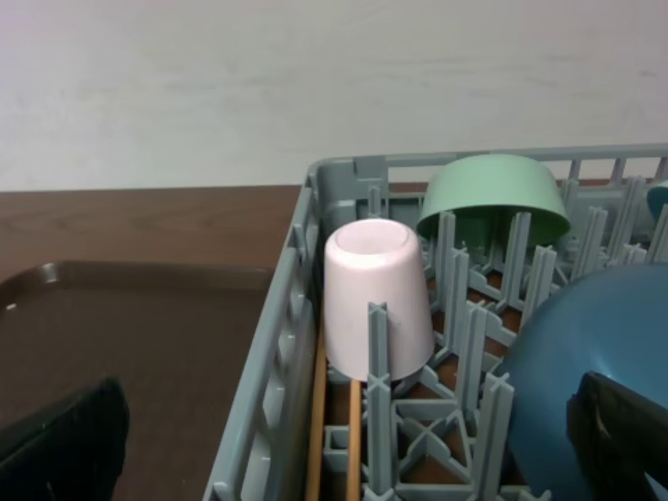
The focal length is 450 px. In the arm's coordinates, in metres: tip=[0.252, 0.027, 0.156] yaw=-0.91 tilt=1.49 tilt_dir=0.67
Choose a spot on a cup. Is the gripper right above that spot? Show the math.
Cup: at (375, 295)
Where the gripper would land: below the image
Offset right in the image ≈ 0.010 m
Offset up in the image ≈ 0.145 m
Image right, in the arm's axes = (cos(yaw), sin(yaw)) = (cos(-0.91), sin(-0.91)) = (0.614, -0.790)
Image up, in the arm's axes = (-sin(yaw), cos(yaw)) = (0.790, 0.614)
Move = offset right × image right + offset up × image up = 0.010 × (0.614, -0.790) + 0.145 × (0.790, 0.614) = (0.121, 0.081) m
Goal = tip + move = (0.252, 0.027) + (0.121, 0.081) = (0.373, 0.108) m
Length of the move = √(0.121² + 0.081²) = 0.146 m
Lined up (within 0.02 m)? 0.146 ≥ 0.02, so no
